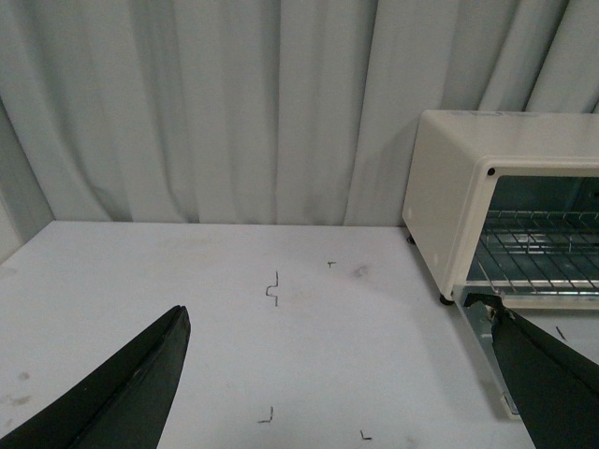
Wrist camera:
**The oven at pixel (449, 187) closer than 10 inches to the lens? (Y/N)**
N

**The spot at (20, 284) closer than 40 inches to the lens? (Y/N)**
Y

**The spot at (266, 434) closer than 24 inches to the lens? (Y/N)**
Y

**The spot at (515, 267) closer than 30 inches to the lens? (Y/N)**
Y

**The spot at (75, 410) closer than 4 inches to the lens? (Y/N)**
Y

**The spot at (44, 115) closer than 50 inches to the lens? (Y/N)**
Y

